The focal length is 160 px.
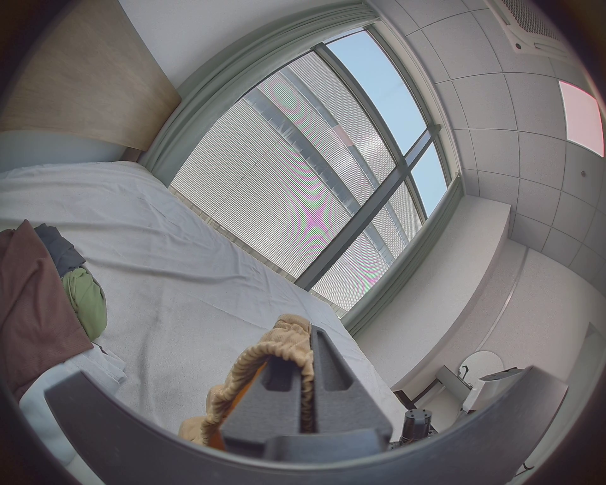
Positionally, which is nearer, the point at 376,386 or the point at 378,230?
the point at 376,386

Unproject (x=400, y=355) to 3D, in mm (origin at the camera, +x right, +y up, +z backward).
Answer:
(1059, -1213, -1394)

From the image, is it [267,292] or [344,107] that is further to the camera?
[344,107]

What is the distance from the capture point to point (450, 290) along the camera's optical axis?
142.4 centimetres

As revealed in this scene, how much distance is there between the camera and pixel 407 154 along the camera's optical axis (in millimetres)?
1519

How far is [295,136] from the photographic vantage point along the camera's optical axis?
109.8 cm

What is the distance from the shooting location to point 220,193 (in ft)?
3.405

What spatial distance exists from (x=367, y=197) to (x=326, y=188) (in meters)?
0.478

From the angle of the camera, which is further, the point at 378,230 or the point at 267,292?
the point at 378,230

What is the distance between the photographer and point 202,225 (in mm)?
853

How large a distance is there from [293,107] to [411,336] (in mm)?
2449

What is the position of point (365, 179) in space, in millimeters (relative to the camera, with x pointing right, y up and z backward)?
(607, 611, -1454)

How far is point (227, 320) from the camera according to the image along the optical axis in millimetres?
445

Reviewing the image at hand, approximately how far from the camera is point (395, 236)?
5.598 ft

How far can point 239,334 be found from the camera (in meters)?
0.434

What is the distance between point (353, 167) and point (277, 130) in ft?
2.419

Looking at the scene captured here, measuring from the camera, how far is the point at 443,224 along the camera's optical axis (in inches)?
72.07

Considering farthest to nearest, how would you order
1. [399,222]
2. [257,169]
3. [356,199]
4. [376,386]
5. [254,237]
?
[399,222], [356,199], [254,237], [257,169], [376,386]

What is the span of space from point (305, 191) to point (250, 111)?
2.380 feet

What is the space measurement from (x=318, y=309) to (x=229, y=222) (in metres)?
0.946

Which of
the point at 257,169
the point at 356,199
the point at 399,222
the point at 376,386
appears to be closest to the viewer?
the point at 376,386

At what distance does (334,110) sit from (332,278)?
153.1 cm

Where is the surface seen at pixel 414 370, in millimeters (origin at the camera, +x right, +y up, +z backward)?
(1247, -1415, -1298)
